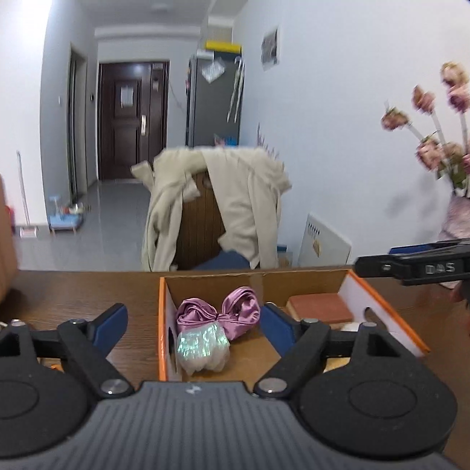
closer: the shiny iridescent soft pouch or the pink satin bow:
The shiny iridescent soft pouch
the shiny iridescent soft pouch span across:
6.1cm
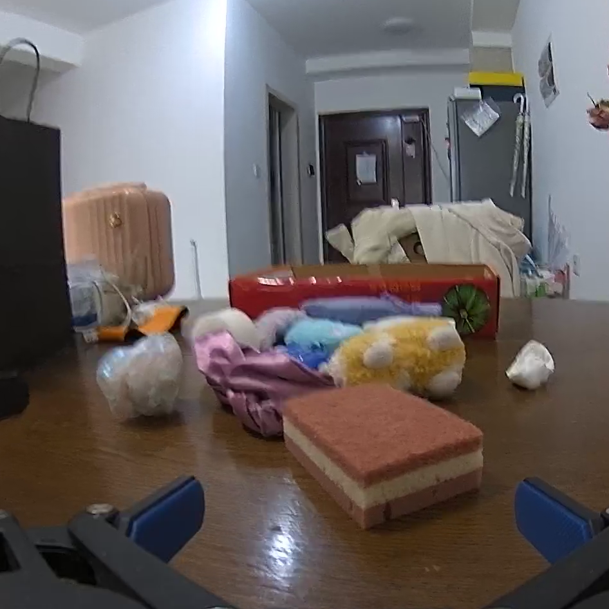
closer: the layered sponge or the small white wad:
The layered sponge
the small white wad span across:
3.4cm
